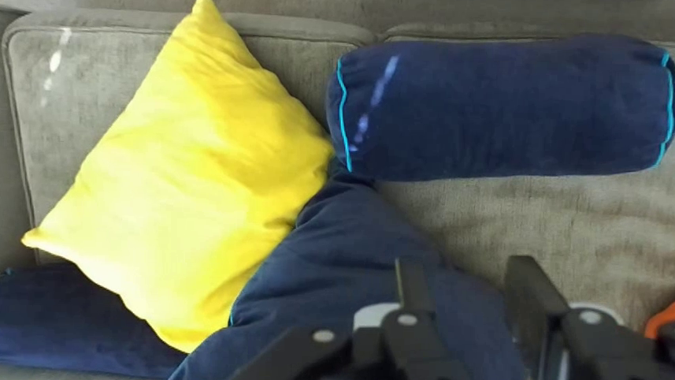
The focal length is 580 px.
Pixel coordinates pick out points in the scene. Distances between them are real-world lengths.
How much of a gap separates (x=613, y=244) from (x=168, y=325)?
2.083 ft

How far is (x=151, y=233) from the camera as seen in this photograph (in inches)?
29.96

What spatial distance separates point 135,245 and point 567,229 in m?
0.601

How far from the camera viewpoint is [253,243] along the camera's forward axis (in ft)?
2.436

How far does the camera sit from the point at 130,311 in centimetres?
85.9

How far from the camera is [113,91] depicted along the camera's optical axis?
2.925 feet

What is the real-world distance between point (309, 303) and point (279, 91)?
0.300 meters

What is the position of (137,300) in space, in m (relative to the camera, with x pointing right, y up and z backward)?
(-0.270, -0.151, -0.788)

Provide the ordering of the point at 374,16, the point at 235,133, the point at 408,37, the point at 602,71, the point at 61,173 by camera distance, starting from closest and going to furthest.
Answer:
the point at 602,71 → the point at 235,133 → the point at 408,37 → the point at 61,173 → the point at 374,16

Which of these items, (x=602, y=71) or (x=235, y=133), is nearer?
(x=602, y=71)

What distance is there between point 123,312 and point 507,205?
1.925 ft

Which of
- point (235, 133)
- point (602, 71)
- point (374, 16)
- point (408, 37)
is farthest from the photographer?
point (374, 16)

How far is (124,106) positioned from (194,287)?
0.318m

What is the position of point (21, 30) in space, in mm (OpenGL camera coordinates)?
(-483, 243, -925)

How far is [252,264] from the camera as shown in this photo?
746mm

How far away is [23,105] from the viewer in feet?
3.065

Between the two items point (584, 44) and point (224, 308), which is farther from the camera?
point (224, 308)

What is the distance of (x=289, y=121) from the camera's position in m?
0.778

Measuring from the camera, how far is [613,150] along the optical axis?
667 mm

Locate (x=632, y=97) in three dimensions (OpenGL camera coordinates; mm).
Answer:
(330, 104, -641)

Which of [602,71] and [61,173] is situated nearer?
[602,71]

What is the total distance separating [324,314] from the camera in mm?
657

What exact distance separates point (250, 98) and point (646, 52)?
478 millimetres
